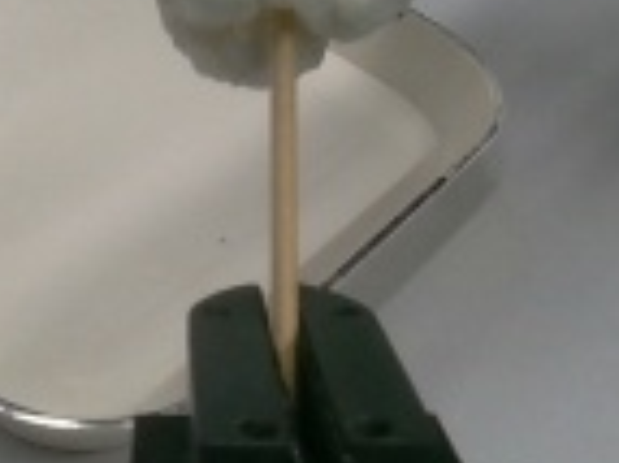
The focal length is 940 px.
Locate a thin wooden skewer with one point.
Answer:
(287,201)

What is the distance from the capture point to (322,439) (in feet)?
0.271

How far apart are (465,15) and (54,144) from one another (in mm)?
137

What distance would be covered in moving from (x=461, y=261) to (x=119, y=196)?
0.247 ft

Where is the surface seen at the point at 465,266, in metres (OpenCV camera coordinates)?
(0.033, 0.008, 0.211)

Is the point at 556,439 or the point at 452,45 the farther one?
the point at 452,45

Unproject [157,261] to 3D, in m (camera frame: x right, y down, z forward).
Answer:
(-0.030, 0.006, 0.185)

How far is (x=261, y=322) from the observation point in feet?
0.323

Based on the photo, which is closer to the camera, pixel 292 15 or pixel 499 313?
pixel 292 15

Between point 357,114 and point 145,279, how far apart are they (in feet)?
0.256

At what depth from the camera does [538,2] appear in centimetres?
30.0

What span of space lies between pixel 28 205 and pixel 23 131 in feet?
0.073

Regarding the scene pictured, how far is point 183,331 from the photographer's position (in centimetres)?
17.5

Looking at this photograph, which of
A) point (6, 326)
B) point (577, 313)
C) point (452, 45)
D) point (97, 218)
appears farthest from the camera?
point (452, 45)

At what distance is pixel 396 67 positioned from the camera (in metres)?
0.243

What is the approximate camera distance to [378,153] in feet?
0.744

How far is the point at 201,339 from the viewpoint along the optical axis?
94 millimetres

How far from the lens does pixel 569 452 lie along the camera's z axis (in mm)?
182
